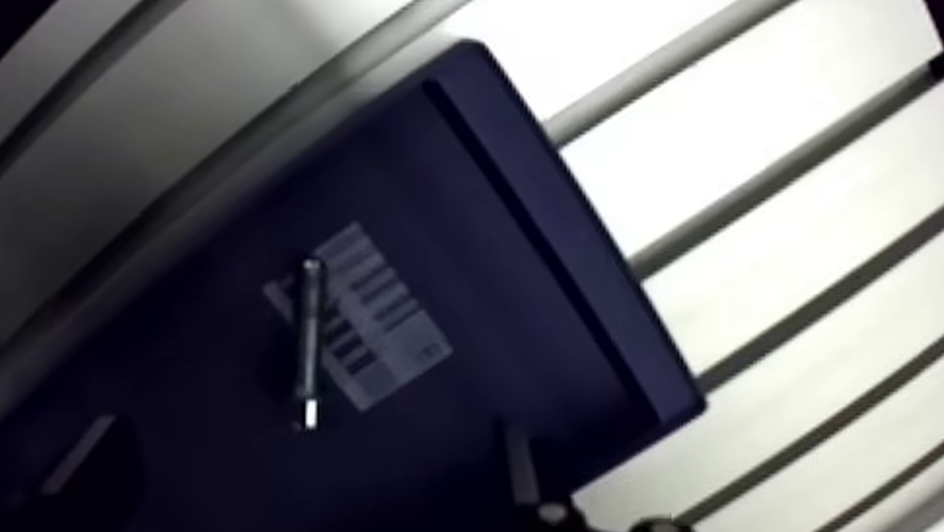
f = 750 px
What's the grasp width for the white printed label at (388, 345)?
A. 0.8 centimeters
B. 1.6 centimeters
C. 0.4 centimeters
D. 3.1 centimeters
D
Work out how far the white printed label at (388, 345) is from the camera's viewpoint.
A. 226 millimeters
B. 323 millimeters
A
